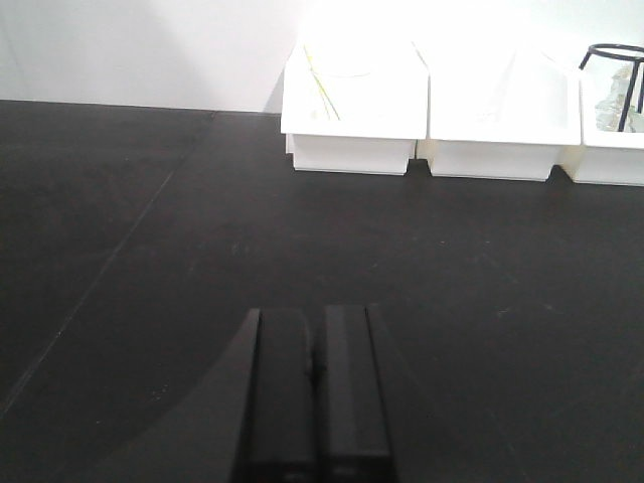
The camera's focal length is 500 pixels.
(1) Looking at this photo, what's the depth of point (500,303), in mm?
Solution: 376 mm
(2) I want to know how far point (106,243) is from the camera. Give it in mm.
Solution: 434 mm
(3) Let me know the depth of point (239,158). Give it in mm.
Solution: 597 mm
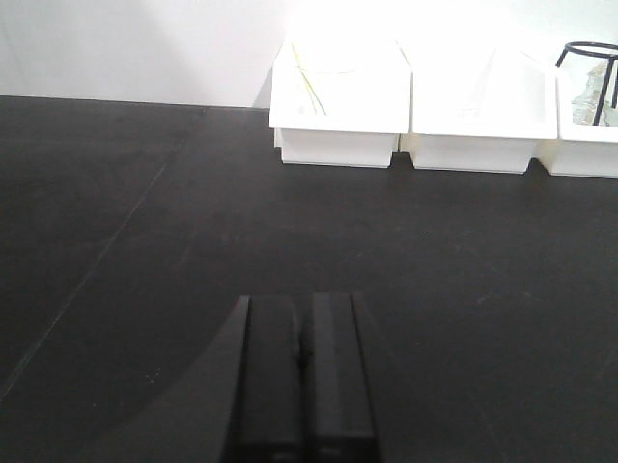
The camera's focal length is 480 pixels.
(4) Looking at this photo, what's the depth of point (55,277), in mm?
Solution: 377 mm
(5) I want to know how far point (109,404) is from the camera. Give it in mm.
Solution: 279 mm
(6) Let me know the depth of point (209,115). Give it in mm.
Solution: 713 mm
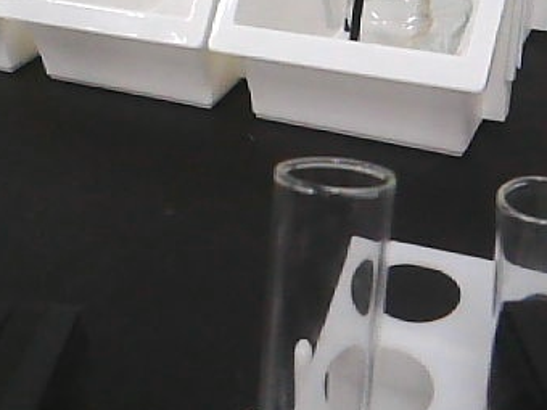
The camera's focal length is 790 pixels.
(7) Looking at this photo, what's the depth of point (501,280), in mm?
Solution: 154 mm
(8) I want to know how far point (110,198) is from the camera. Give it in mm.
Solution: 411 mm
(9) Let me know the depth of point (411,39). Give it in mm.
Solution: 478 mm
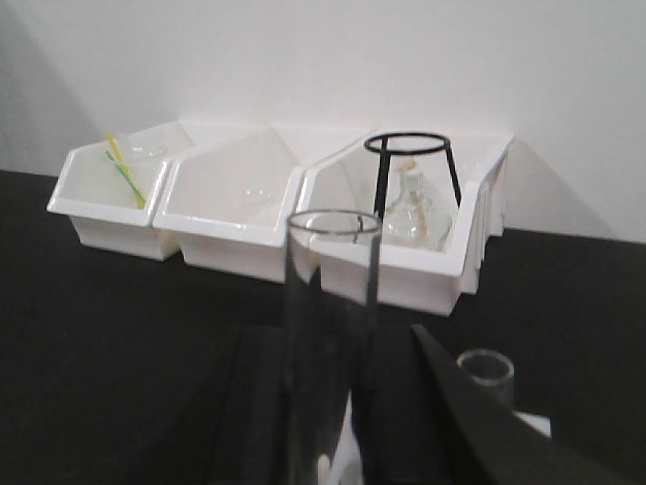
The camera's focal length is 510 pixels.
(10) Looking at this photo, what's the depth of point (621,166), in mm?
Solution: 519 mm
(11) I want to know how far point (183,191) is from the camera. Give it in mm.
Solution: 535 mm
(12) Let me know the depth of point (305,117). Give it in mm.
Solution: 656 mm
